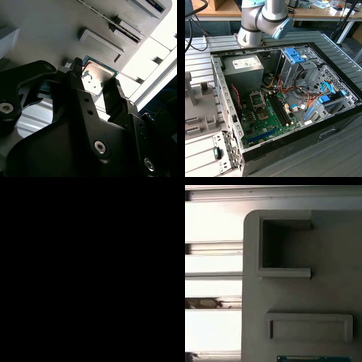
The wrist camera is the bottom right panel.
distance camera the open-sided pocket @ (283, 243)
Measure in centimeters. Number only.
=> 21.2
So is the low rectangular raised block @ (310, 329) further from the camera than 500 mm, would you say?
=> no
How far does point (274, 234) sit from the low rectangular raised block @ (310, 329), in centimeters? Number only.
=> 6.8
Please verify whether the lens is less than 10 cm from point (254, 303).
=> no
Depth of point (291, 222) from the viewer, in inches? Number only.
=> 7.3
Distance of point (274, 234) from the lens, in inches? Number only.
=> 8.2
